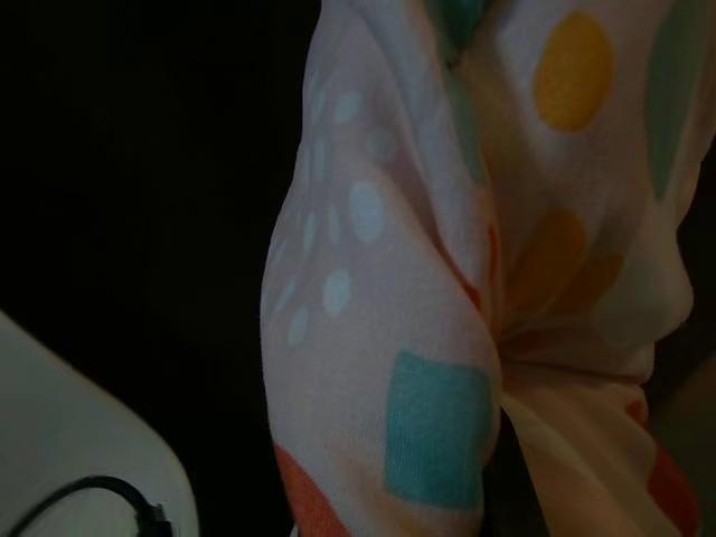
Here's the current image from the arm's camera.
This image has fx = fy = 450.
(1) From where this photo was taken, how far away is the spot at (x=462, y=199)?
Solution: Around 6.6 cm.
(2) Need depth of the spot at (x=318, y=483) from the camera.
Solution: It's 6.8 cm away.
(3) Give me the depth of the spot at (x=573, y=39).
Solution: 7.0 cm.
(4) Guess how far the spot at (x=359, y=281) is from the lens.
Solution: Somewhere near 7.2 cm.
(5) Tell me the distance between the camera and the spot at (x=523, y=179).
Solution: It's about 7.7 cm away.
